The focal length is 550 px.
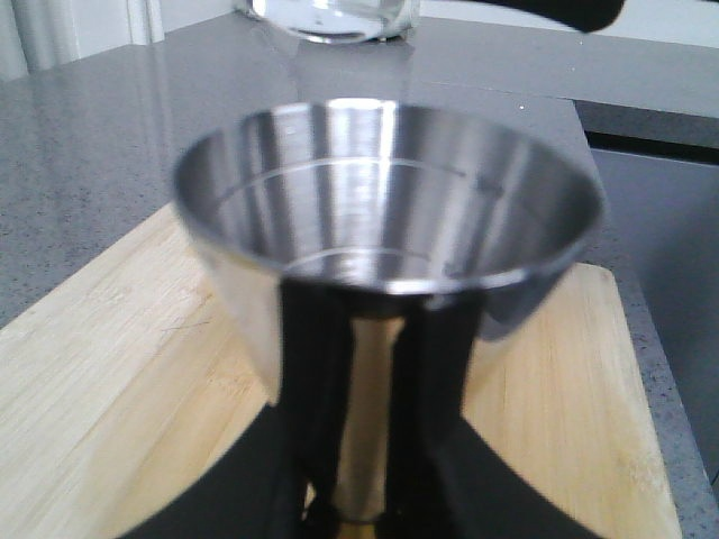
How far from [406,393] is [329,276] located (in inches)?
2.32

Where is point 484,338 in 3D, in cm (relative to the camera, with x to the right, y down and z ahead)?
(1.4, 1.0, 6.2)

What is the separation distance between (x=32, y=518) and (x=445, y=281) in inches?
7.29

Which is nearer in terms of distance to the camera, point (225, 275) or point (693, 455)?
point (225, 275)

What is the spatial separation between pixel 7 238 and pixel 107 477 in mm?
220

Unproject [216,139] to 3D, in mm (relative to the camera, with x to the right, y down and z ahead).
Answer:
(-24, -17, 91)

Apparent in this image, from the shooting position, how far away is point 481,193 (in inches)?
4.25

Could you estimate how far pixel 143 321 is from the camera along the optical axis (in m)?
0.26

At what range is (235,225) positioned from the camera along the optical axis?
96mm

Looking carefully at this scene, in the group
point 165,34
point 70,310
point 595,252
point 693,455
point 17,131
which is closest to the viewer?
point 693,455

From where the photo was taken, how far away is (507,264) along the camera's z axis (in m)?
0.10

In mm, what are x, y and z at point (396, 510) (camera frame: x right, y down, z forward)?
(5, 38, 80)

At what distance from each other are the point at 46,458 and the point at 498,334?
189 mm

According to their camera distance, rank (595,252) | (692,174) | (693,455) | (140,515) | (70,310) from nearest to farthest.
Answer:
(140,515), (693,455), (70,310), (595,252), (692,174)

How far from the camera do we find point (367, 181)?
115 mm

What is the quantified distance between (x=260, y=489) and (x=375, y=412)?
0.02 meters

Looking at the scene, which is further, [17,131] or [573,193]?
[17,131]

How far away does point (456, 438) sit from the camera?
0.253 feet

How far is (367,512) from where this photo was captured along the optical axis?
80 millimetres

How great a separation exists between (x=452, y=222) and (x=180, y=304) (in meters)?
0.19

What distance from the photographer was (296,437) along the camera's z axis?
0.07 meters

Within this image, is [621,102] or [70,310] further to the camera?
[621,102]

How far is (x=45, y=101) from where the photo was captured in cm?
56.7
